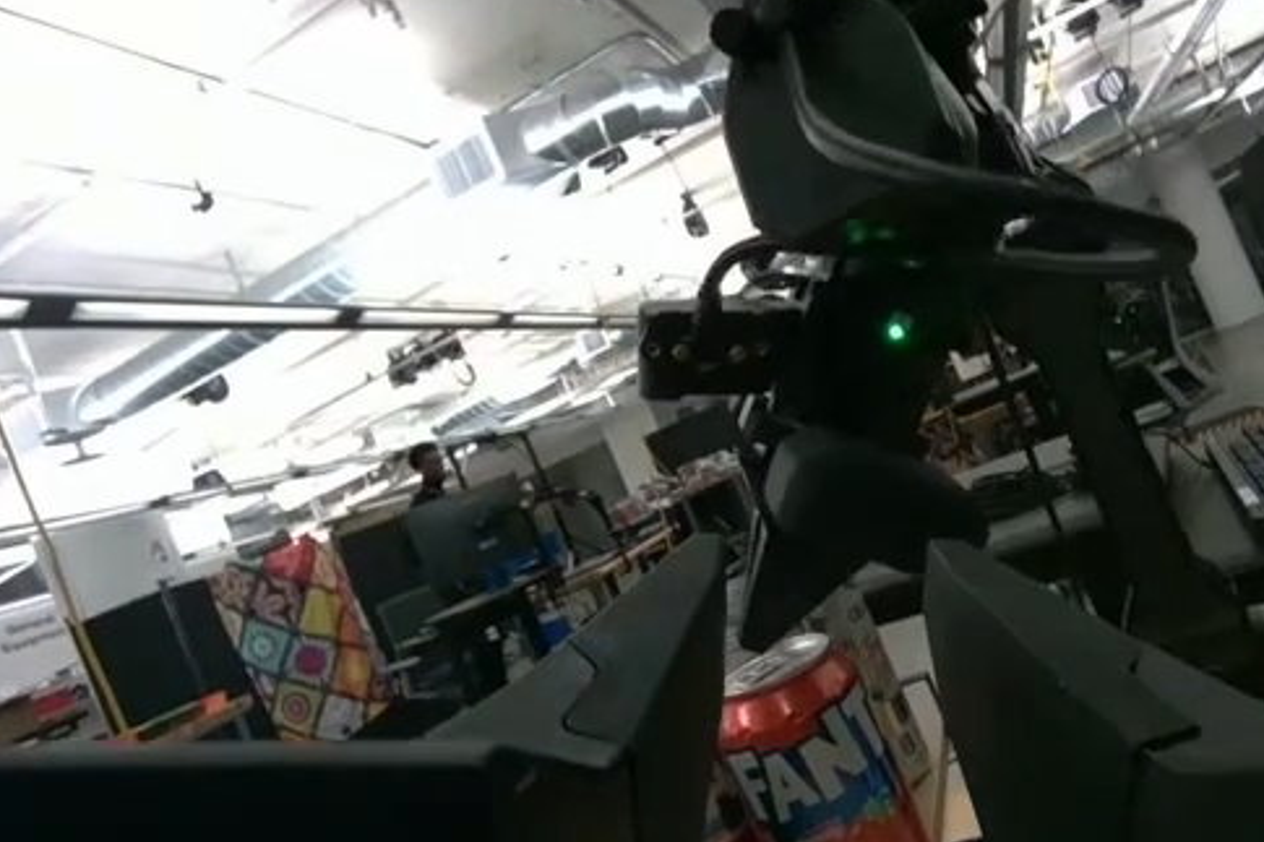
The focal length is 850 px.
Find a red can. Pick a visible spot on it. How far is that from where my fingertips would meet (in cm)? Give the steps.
Where the fingertips would meet: pixel (828, 572), depth ~ 11.0 cm
Red can: pixel (804, 752), depth ~ 32.1 cm
Ahead = object depth - fingertip depth = 32.1 - 11.0 = 21.1 cm
Right of the fingertips ~ 1.0 cm
Down from the fingertips ~ 10.6 cm
Total distance = sqrt(ahead**2 + right**2 + down**2) = sqrt(21.1**2 + 1.0**2 + 10.6**2) = 23.6 cm
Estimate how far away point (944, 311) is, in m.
0.287
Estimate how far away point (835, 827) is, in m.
0.327
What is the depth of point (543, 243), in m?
4.738
